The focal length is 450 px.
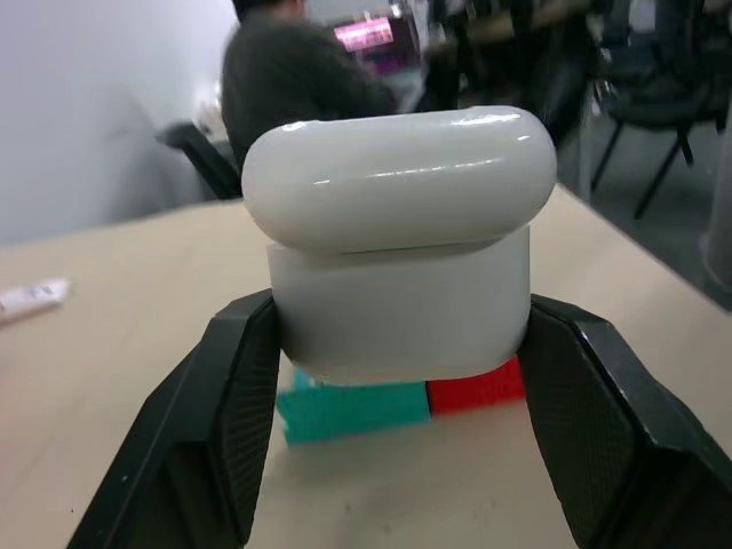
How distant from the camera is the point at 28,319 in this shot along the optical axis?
47.4cm

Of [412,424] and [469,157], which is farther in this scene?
[412,424]

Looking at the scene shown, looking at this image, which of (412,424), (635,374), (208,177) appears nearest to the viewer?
(635,374)

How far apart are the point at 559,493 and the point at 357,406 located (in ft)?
0.51

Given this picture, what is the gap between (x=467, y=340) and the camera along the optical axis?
0.08m

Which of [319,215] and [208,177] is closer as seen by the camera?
[319,215]

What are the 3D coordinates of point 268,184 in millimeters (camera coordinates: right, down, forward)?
(-16, -15, 75)

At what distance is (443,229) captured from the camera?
7.6 cm

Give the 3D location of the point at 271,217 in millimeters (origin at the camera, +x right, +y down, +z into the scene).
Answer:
(-16, -10, 77)

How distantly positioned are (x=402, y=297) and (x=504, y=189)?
0.03 m

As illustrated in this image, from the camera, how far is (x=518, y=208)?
75 millimetres

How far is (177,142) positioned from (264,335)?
930mm

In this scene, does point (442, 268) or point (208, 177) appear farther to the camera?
point (208, 177)

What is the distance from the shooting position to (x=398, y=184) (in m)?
0.07

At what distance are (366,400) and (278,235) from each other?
160 mm

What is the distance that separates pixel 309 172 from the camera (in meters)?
0.07

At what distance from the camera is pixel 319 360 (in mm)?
87

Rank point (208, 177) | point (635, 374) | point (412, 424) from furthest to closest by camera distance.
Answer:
point (208, 177)
point (412, 424)
point (635, 374)

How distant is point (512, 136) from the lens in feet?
0.24

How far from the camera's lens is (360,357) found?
85 mm

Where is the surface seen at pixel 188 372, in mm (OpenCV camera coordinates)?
(-26, 15, 67)
